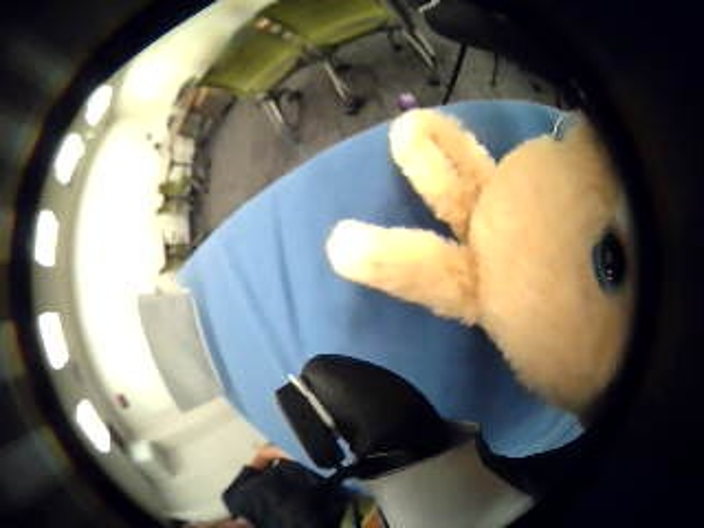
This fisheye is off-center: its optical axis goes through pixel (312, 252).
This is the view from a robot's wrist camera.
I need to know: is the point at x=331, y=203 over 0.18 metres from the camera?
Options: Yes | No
No

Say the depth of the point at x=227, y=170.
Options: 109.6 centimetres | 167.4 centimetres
167.4 centimetres

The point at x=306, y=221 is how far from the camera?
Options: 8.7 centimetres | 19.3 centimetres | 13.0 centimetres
13.0 centimetres

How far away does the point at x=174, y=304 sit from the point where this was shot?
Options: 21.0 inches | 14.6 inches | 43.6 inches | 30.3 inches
14.6 inches

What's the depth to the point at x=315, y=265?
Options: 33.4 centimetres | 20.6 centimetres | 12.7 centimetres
12.7 centimetres

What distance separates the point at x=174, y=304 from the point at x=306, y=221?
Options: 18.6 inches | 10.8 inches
18.6 inches

